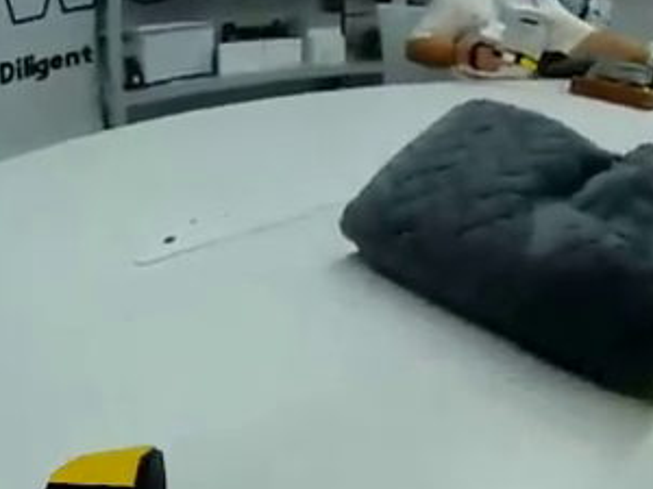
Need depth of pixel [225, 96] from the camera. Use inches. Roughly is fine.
roughly 101in

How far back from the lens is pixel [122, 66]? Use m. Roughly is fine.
roughly 2.05m

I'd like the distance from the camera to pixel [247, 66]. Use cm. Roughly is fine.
roughly 218cm

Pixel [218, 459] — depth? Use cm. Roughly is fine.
roughly 16cm

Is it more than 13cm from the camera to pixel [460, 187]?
yes

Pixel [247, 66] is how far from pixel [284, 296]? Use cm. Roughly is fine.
roughly 216cm

